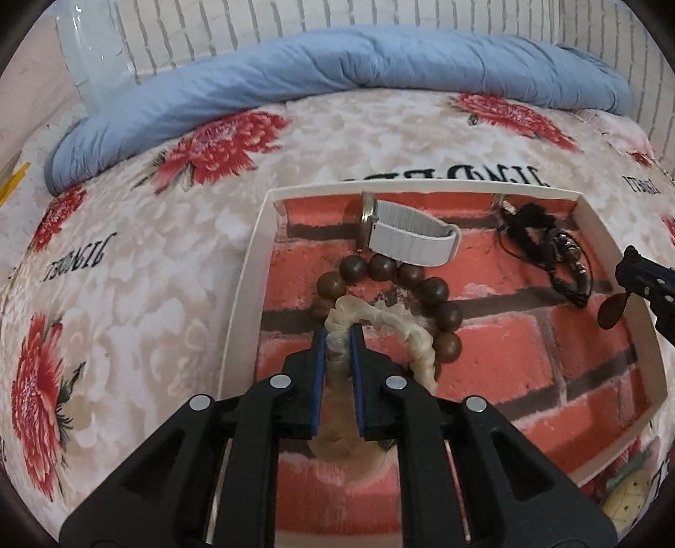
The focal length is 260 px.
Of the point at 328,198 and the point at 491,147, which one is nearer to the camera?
the point at 328,198

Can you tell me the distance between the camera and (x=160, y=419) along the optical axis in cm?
12.6

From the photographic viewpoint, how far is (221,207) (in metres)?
0.253

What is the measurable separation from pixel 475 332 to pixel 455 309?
26 mm

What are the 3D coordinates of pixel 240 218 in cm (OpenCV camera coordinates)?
(-9.3, -4.8, 23.6)

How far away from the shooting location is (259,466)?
0.044 meters

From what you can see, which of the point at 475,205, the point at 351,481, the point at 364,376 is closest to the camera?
the point at 364,376

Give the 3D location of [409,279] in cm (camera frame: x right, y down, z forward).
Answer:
(4.7, 0.7, 16.5)

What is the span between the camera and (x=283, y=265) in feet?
0.648

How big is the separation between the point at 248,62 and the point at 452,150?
44.5cm

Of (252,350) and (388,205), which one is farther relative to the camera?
(388,205)

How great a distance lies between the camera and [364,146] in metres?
0.299

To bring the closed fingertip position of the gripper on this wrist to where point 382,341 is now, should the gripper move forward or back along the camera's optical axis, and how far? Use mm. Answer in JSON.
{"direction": "forward", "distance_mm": 24}

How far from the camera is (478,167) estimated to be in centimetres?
25.7

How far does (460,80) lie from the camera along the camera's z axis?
421 millimetres

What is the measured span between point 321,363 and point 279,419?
0.029m

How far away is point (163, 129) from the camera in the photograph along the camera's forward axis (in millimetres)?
419

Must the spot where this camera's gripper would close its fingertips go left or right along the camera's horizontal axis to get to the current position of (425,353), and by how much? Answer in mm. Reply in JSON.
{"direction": "right", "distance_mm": 42}

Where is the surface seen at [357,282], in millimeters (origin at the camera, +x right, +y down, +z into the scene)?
(14, 9, 178)

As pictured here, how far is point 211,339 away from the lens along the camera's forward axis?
6.36 inches

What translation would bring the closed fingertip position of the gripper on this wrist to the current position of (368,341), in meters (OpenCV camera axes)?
(0.019, 0.010, 0.025)

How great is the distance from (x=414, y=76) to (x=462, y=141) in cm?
26.4

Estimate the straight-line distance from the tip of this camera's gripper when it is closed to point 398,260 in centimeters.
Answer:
6.9

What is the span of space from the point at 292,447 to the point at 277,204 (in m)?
0.184

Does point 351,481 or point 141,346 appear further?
point 141,346

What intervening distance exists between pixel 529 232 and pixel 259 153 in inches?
13.40

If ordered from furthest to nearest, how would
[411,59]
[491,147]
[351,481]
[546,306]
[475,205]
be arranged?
1. [411,59]
2. [491,147]
3. [475,205]
4. [546,306]
5. [351,481]
